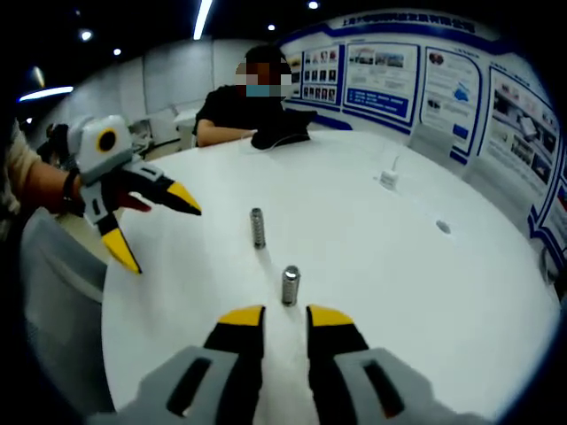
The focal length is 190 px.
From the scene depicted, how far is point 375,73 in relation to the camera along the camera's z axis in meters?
1.61

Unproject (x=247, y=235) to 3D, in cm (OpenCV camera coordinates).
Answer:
(-5.5, 2.4, 26.0)

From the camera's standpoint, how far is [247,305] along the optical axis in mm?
178

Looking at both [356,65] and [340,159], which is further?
[356,65]

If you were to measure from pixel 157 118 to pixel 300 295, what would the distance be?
189.40 inches

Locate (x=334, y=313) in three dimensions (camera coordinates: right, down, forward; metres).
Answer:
(0.026, 0.051, 0.088)

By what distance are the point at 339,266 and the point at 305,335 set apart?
0.10 meters

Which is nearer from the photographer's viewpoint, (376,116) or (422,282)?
(422,282)

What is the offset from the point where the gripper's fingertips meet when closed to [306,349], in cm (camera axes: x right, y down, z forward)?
(1.4, 6.0, 1.7)

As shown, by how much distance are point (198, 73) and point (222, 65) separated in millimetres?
610

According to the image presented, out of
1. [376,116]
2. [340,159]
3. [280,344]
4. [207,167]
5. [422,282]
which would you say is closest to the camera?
[280,344]

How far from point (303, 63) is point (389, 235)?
3.83m

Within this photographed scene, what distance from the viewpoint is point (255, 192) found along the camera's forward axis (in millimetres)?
351

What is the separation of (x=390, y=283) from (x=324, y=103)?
322.5 cm

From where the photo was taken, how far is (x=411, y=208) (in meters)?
0.33

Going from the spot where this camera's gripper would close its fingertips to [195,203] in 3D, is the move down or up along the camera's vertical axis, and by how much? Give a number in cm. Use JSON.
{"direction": "up", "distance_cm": 7.9}

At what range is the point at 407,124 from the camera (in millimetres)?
1592

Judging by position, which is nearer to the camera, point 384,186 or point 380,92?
point 384,186

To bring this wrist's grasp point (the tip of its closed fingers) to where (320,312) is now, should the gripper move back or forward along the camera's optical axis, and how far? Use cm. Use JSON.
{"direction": "back", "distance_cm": 3.2}

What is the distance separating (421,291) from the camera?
183 millimetres

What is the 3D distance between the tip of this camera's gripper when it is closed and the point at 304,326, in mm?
59

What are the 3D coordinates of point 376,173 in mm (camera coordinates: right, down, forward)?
(242, -122, 452)

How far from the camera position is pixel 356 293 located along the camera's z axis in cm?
19.1

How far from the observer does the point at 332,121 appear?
8.799ft

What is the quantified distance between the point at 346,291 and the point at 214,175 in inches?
14.63

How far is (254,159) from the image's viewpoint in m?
0.49

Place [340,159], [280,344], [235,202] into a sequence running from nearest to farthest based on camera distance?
[280,344] → [235,202] → [340,159]
